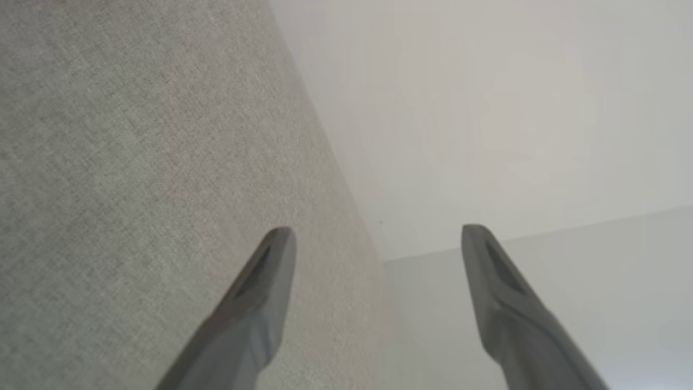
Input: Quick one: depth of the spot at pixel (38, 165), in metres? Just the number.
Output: 0.152
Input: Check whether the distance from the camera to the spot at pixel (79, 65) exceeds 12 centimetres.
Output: Yes
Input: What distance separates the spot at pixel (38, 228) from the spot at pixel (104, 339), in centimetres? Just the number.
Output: 4.7
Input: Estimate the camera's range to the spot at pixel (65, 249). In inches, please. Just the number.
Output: 6.2
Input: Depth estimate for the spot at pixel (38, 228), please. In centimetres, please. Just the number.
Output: 14.9
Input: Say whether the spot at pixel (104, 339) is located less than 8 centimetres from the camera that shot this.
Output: No
